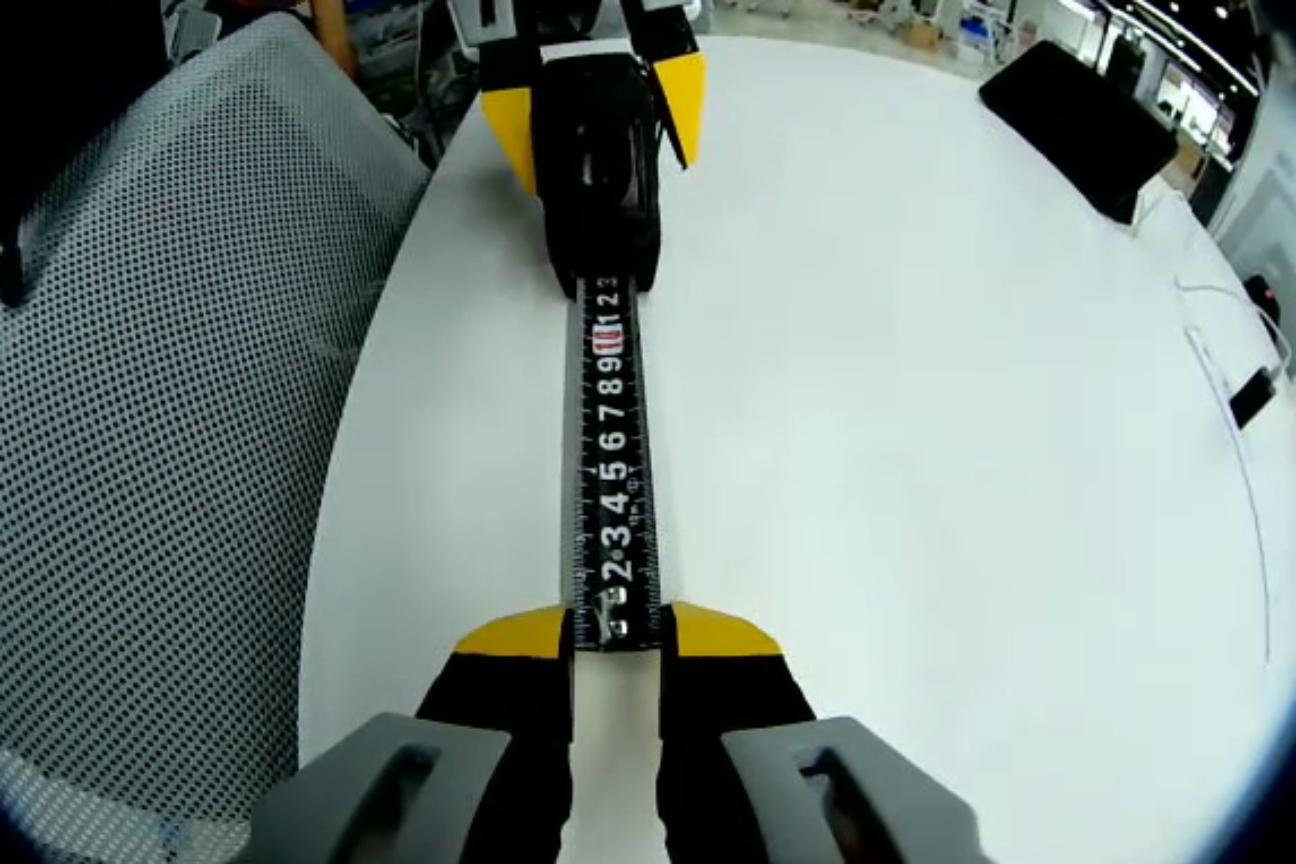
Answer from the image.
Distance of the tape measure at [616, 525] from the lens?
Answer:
12.6 cm.
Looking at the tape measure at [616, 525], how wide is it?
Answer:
2.2 cm.
